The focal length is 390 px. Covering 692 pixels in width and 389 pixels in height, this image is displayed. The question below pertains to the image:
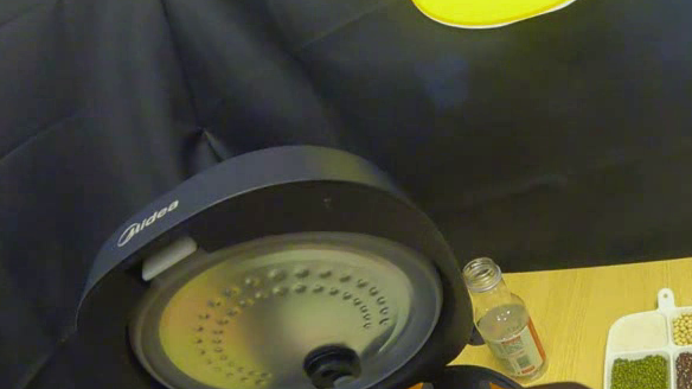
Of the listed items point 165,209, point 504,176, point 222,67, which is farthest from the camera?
point 222,67

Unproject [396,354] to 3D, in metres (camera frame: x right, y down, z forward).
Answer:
(0.032, 0.134, 0.258)

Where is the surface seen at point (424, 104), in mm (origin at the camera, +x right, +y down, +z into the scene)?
(114, -157, 561)

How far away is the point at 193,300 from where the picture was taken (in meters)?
0.179

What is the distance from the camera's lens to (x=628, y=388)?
0.267 meters

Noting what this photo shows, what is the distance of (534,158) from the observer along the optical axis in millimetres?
506

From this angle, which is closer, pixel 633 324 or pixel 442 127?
pixel 633 324

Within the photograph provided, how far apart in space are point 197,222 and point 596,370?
44.9cm

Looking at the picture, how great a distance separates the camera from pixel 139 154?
84.6cm

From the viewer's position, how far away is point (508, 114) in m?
0.497

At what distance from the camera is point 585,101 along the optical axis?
42.1 cm

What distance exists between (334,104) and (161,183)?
20.30 inches

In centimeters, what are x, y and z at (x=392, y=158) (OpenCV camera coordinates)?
(7.7, -6.9, 63.3)

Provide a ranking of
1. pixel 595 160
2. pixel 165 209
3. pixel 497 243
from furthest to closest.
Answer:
pixel 497 243, pixel 595 160, pixel 165 209

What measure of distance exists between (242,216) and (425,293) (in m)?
0.133

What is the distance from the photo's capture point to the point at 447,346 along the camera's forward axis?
24.9 cm

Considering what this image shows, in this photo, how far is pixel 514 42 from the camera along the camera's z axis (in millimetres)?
436

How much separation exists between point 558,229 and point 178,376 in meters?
0.566

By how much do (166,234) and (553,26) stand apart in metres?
0.492

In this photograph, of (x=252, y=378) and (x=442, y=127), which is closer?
(x=252, y=378)

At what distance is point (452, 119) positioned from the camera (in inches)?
21.64

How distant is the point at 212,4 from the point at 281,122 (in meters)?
0.359

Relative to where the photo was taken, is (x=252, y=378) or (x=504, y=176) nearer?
(x=252, y=378)
